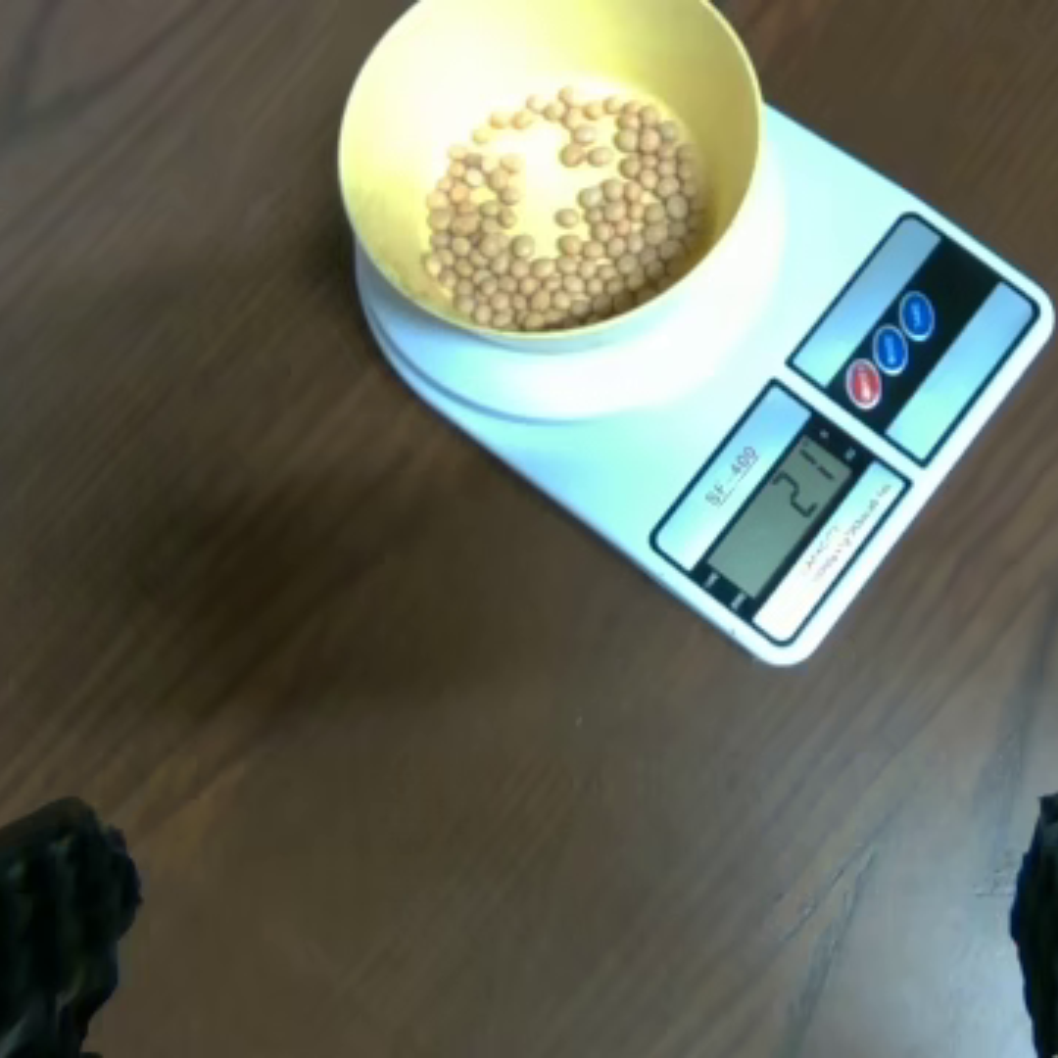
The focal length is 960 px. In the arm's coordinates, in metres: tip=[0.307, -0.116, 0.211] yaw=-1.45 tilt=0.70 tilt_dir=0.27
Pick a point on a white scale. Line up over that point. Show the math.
White scale: pixel (753, 468)
Going straight down, the gripper lands at: (659, 796)
Offset right in the image ≈ 0.032 m
Offset up in the image ≈ 0.100 m
Image right, in the arm's axes = (cos(yaw), sin(yaw)) = (cos(-1.45), sin(-1.45)) = (0.121, -0.993)
Image up, in the arm's axes = (-sin(yaw), cos(yaw)) = (0.993, 0.121)
Move = offset right * image right + offset up * image up = 0.032 * (0.121, -0.993) + 0.100 * (0.993, 0.121) = (0.103, -0.020) m
New position = tip + move = (0.307, -0.116) + (0.103, -0.020) = (0.410, -0.136) m
Distance to move = sqrt(0.103^2 + (-0.020)^2) = 0.105 m
Lined up already (within 0.02 m)? 0.105 >= 0.02, so no
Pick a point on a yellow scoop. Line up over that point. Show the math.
Yellow scoop: pixel (471, 54)
Going straight down, the gripper lands at: (659, 796)
Offset right in the image ≈ -0.051 m
Offset up in the image ≈ 0.222 m
Image right, in the arm's axes = (cos(yaw), sin(yaw)) = (cos(-1.45), sin(-1.45)) = (0.121, -0.993)
Image up, in the arm's axes = (-sin(yaw), cos(yaw)) = (0.993, 0.121)
Move = offset right * image right + offset up * image up = -0.051 * (0.121, -0.993) + 0.222 * (0.993, 0.121) = (0.214, 0.078) m
New position = tip + move = (0.307, -0.116) + (0.214, 0.078) = (0.521, -0.038) m
Distance to move = sqrt(0.214^2 + 0.078^2) = 0.228 m
Lined up already (within 0.02 m)? 0.228 >= 0.02, so no
